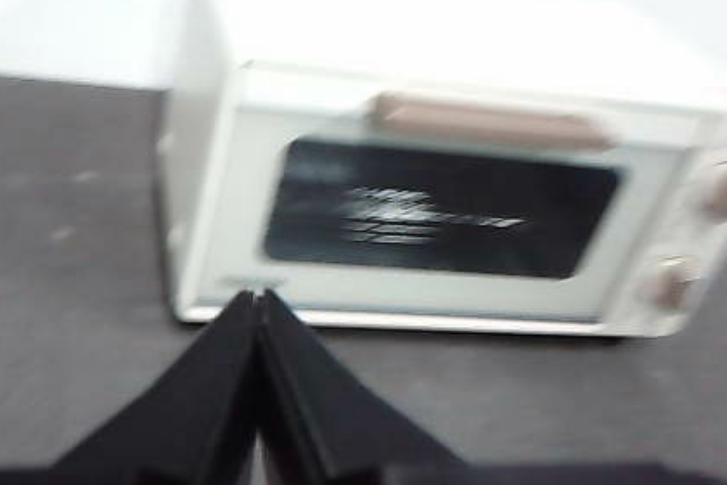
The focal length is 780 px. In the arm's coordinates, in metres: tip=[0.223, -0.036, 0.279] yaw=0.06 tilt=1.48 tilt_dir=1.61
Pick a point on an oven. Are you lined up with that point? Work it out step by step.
Oven: at (450, 175)
Spot straight below the gripper: below the picture
Error right in the picture ≈ 0.141 m
Error up in the picture ≈ 0.318 m
Picture right, in the arm's axes = (cos(yaw), sin(yaw)) = (cos(0.06), sin(0.06)) = (0.998, 0.060)
Picture up, in the arm's axes = (-sin(yaw), cos(yaw)) = (-0.060, 0.998)
Move = error right × picture right + error up × picture up = 0.141 × (0.998, 0.060) + 0.318 × (-0.060, 0.998) = (0.122, 0.326) m
Target = tip + move = (0.223, -0.036) + (0.122, 0.326) = (0.345, 0.290) m
Distance to move = √(0.122² + 0.326²) = 0.348 m
Lined up (within 0.02 m)? 0.348 ≥ 0.02, so no
